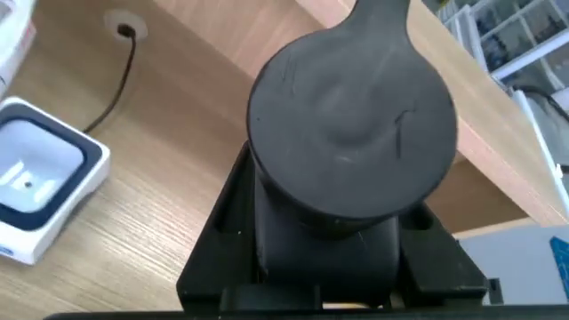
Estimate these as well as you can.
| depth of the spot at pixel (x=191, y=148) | 33 cm |
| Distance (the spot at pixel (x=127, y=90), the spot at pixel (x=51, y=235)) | 16 cm |
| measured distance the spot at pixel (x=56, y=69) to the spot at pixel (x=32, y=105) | 5 cm |
